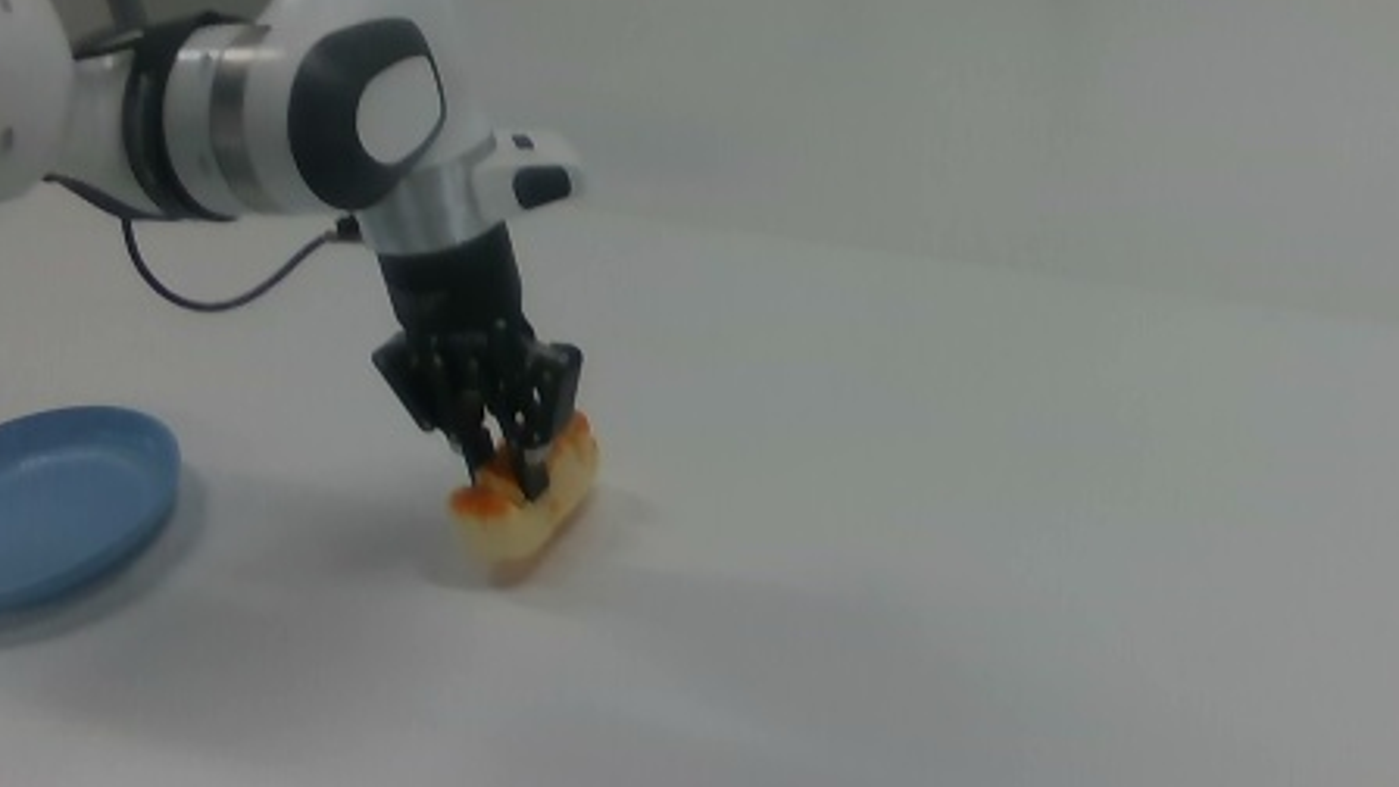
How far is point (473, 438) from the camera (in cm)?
114.5
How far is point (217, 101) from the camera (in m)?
0.92
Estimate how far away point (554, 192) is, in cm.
105.5
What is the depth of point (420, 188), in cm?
101.6
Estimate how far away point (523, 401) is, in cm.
111.5
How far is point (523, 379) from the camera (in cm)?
112.2
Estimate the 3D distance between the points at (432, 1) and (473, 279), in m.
0.16
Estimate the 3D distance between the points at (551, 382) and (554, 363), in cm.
1.2
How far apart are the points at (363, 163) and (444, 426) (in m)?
0.25
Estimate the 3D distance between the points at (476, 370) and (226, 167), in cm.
21.7
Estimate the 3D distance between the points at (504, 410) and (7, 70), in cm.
43.7
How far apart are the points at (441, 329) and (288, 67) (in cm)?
20.5
